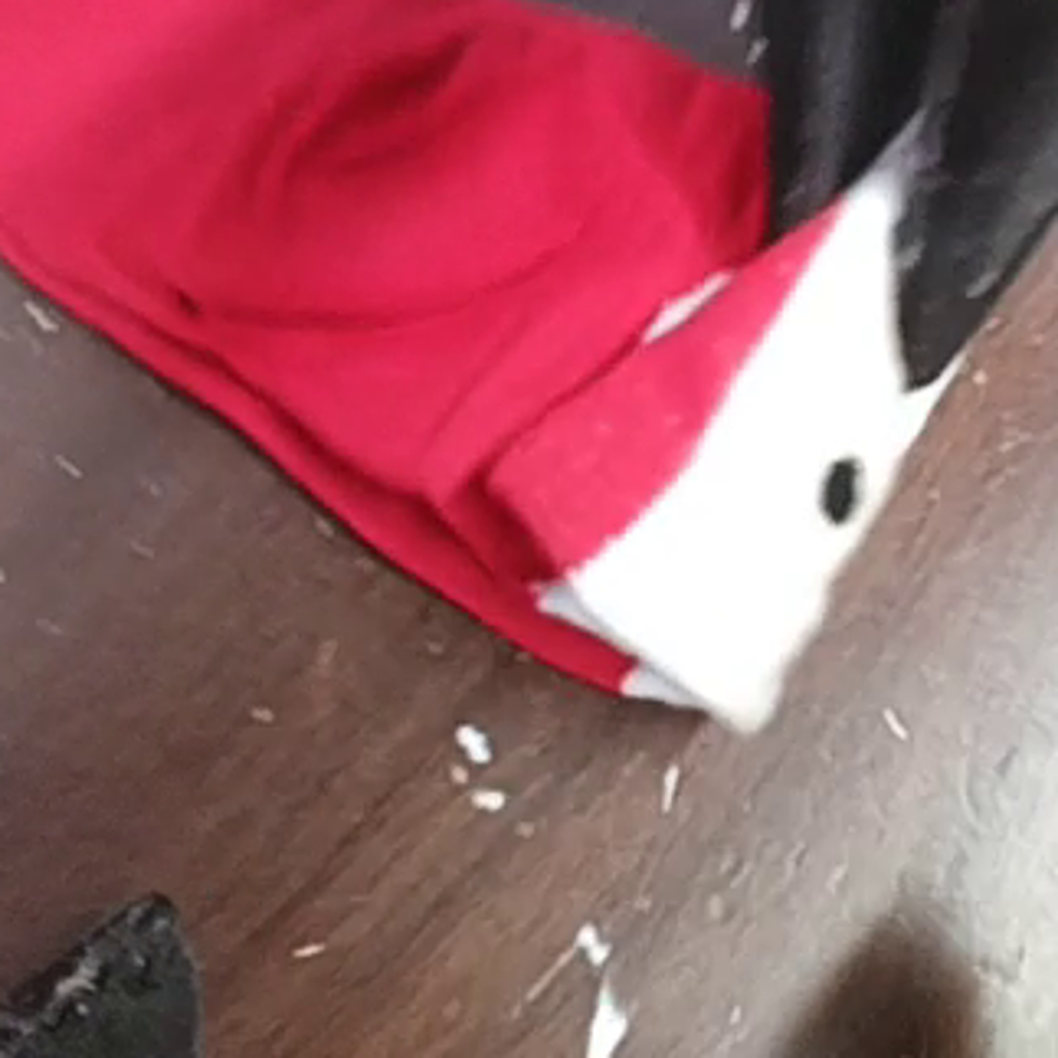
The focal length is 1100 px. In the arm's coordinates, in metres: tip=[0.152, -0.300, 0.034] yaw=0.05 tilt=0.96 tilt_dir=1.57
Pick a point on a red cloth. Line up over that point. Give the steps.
Red cloth: at (381, 198)
Spot straight below the gripper: (652, 973)
Offset right in the image ~ -0.039 m
Offset up in the image ~ 0.098 m
Image right, in the arm's axes = (cos(yaw), sin(yaw)) = (cos(0.05), sin(0.05)) = (0.999, 0.050)
Image up, in the arm's axes = (-sin(yaw), cos(yaw)) = (-0.050, 0.999)
Move = offset right * image right + offset up * image up = -0.039 * (0.999, 0.050) + 0.098 * (-0.050, 0.999) = (-0.044, 0.096) m
Goal = tip + move = (0.152, -0.300) + (-0.044, 0.096) = (0.108, -0.204) m
Distance to move = sqrt((-0.044)**2 + 0.096**2) = 0.106 m
Already lined up (within 0.02 m)? 0.106 >= 0.02, so no
